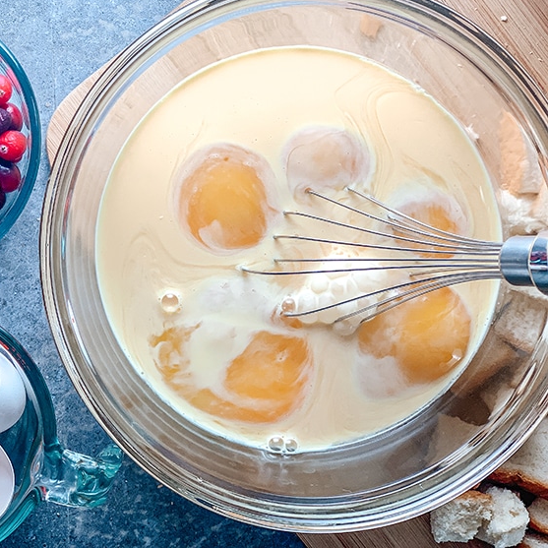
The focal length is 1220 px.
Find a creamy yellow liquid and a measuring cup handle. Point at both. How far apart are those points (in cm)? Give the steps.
Creamy yellow liquid: pixel (238, 307), depth ≈ 51.6 cm
Measuring cup handle: pixel (78, 475), depth ≈ 52.0 cm
Difference across the image ≈ 9.9 cm
Depth difference = 52.0 - 51.6 = 0.4 cm
Total distance = √(difference across the image² + depth difference²) = √(9.9² + 0.4²) = 9.9 cm
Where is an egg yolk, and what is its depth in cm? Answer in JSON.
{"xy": [244, 377], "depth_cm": 51.9}
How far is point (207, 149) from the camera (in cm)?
51.5
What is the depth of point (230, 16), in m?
0.511
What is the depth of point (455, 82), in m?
0.523
